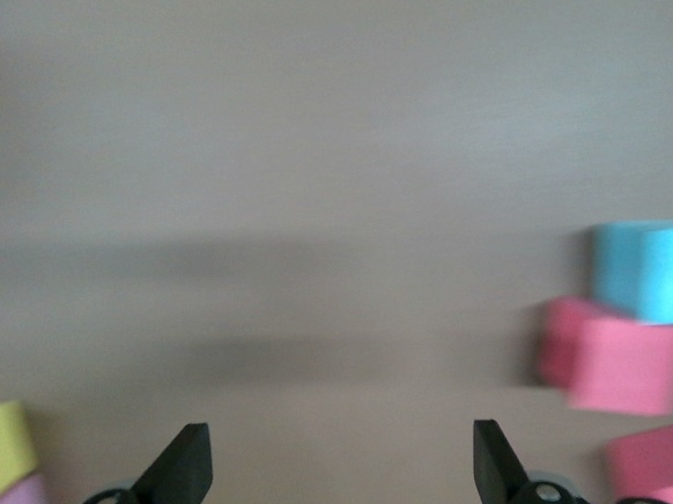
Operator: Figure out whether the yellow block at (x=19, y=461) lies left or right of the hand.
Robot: left
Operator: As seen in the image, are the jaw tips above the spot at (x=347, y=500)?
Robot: yep
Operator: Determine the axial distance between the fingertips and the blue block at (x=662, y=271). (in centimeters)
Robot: 10.7cm
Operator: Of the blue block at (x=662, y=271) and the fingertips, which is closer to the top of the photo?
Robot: the blue block at (x=662, y=271)
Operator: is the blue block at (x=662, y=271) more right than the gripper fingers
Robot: yep
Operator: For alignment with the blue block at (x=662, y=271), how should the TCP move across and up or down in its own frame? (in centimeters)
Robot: 18.6cm to the right, then 4.3cm up
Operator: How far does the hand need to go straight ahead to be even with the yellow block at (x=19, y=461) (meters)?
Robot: 0.172m
